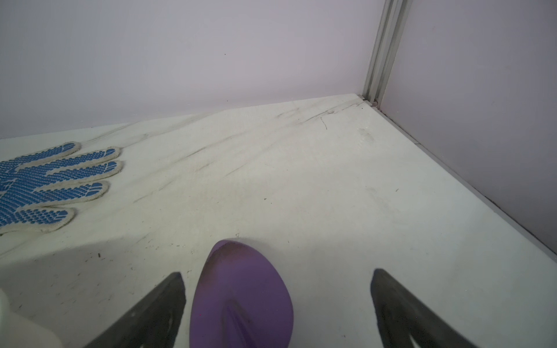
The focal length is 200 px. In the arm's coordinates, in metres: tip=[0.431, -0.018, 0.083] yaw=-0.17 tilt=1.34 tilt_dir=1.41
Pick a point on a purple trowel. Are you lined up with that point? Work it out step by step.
Purple trowel: pixel (242, 313)
Going straight down, the gripper lands at: (277, 308)
Offset right in the picture: about -0.021 m
Offset up in the picture: about -0.002 m
Picture right, in the arm's axes = (cos(yaw), sin(yaw)) = (cos(-0.17), sin(-0.17)) = (0.986, -0.169)
Picture up, in the arm's axes = (-sin(yaw), cos(yaw)) = (0.169, 0.986)
Move = offset right * picture right + offset up * picture up = -0.021 * (0.986, -0.169) + (-0.002) * (0.169, 0.986) = (-0.021, 0.002) m
New position = tip + move = (0.431, -0.018) + (-0.021, 0.002) = (0.410, -0.016) m
Distance to move = sqrt((-0.021)^2 + 0.002^2) = 0.021 m
Lined up (within 0.02 m)? 0.021 >= 0.02, so no
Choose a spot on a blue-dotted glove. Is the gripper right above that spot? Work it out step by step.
Blue-dotted glove: pixel (43, 179)
Going straight down, the gripper lands at: (277, 308)
Offset right in the picture: about -0.292 m
Offset up in the picture: about 0.135 m
Picture right, in the arm's axes = (cos(yaw), sin(yaw)) = (cos(-0.17), sin(-0.17)) = (0.986, -0.169)
Picture up, in the arm's axes = (-sin(yaw), cos(yaw)) = (0.169, 0.986)
Move = offset right * picture right + offset up * picture up = -0.292 * (0.986, -0.169) + 0.135 * (0.169, 0.986) = (-0.265, 0.182) m
New position = tip + move = (0.431, -0.018) + (-0.265, 0.182) = (0.166, 0.164) m
Distance to move = sqrt((-0.265)^2 + 0.182^2) = 0.321 m
Lined up (within 0.02 m)? 0.321 >= 0.02, so no
